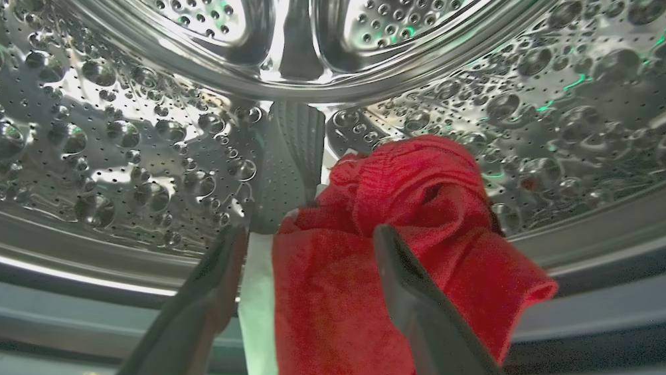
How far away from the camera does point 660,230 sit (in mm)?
194

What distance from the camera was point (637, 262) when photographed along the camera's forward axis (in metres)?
0.197

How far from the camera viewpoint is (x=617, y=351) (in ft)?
0.647

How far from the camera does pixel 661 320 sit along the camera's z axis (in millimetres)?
185
